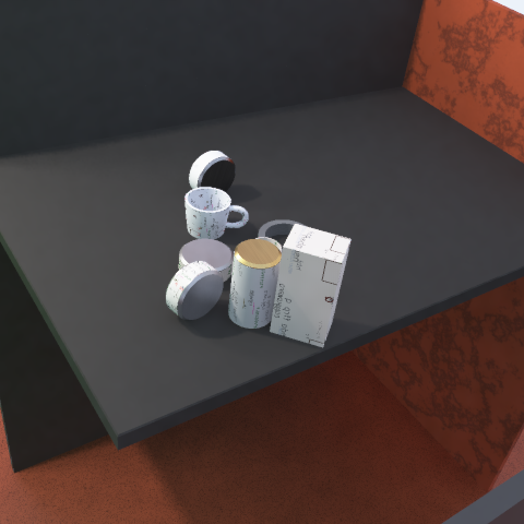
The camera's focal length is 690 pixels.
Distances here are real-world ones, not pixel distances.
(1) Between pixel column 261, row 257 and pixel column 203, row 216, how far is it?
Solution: ~8.6in
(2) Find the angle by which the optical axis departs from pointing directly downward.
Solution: ~52°
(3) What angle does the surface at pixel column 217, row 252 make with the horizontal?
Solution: ~0°
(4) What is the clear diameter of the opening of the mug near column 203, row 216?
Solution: ~2.7in
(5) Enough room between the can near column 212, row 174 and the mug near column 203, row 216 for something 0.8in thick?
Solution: yes
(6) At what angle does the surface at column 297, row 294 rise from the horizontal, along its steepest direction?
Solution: ~90°
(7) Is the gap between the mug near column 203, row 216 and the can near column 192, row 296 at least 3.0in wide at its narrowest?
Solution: yes
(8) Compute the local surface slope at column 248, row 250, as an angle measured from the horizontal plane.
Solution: ~0°
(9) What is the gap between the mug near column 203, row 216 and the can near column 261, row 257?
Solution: ~6.1in
